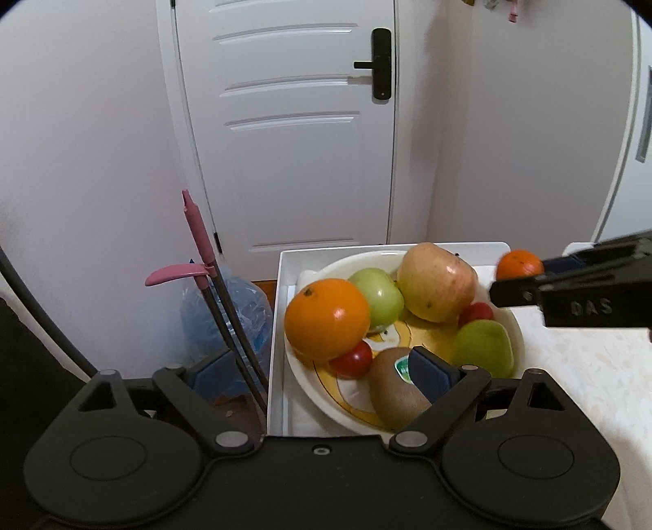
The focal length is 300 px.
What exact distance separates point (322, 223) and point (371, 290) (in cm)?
107.8

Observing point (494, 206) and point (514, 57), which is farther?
point (494, 206)

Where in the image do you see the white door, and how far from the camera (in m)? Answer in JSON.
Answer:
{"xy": [294, 122], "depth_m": 0.994}

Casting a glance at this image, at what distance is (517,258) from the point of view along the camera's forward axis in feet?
0.56

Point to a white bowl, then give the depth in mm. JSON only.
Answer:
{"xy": [516, 326], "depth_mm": 223}

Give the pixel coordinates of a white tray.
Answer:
(278,333)

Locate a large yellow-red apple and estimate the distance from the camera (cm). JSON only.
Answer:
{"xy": [436, 281], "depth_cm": 23.0}

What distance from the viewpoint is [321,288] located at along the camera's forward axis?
204 mm

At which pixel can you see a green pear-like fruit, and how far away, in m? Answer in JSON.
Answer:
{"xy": [483, 347], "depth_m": 0.193}

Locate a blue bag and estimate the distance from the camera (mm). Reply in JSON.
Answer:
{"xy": [248, 305], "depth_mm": 840}

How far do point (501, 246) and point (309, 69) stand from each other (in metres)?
0.92

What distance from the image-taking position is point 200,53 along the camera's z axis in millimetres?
775

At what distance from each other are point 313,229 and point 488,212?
736 mm

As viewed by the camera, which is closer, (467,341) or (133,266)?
(467,341)

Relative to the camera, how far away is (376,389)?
7.58 inches

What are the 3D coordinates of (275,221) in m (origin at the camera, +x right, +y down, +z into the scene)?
(-0.200, -0.258, 1.263)

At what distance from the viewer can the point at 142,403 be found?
0.08m

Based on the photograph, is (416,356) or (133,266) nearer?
(416,356)

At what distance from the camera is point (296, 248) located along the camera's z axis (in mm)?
1366

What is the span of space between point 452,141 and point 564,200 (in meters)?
0.59

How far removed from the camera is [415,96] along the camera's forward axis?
926mm

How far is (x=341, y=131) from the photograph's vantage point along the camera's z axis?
1023 millimetres

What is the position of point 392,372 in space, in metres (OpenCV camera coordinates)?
(0.046, 0.059, 0.192)
